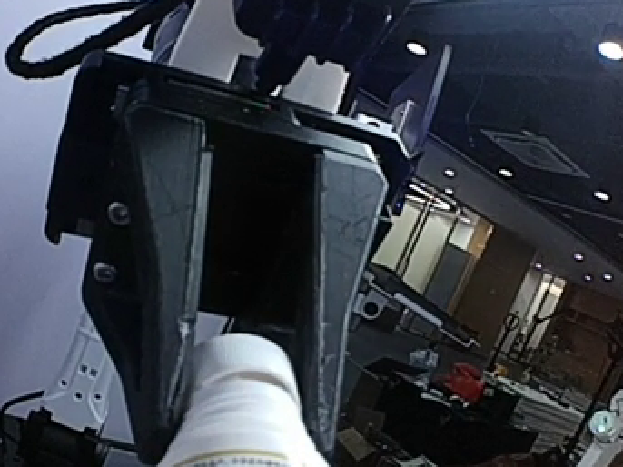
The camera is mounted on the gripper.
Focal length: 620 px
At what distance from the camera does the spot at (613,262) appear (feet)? 18.0ft
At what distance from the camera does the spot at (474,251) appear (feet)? 16.8ft
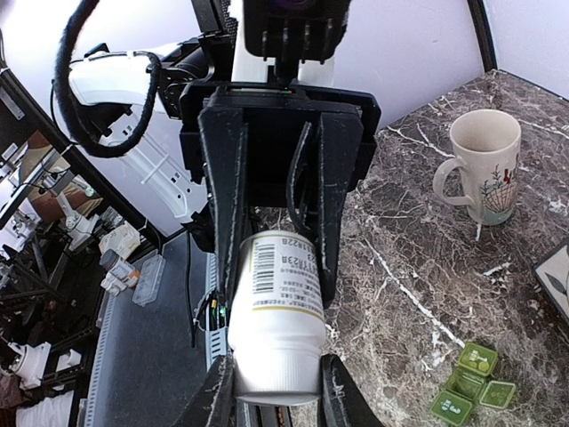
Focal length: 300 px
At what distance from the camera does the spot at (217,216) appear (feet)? 0.4ft
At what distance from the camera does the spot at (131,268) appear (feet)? 2.3ft
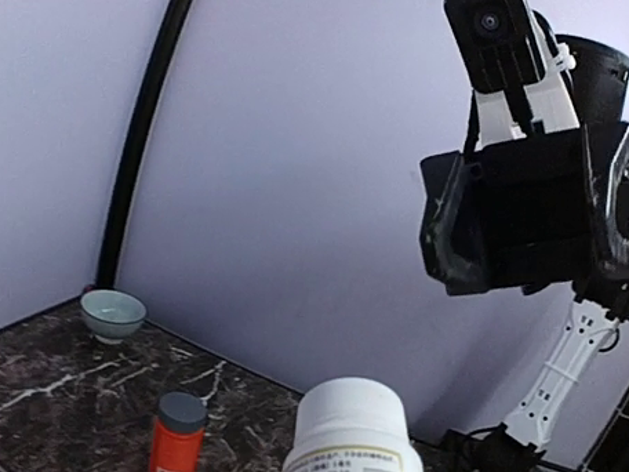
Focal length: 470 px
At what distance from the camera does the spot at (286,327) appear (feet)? 2.7ft
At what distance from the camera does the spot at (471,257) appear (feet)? 0.6ft
